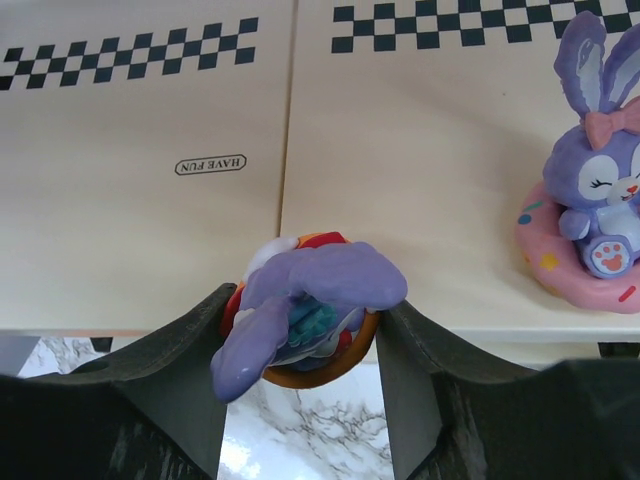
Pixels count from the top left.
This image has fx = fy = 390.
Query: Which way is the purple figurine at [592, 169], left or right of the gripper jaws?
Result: right
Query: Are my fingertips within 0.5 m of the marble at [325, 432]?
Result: yes
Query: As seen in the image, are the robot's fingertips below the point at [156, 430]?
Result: no
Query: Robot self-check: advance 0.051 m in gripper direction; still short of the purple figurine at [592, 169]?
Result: no
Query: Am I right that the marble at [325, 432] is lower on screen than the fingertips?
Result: yes
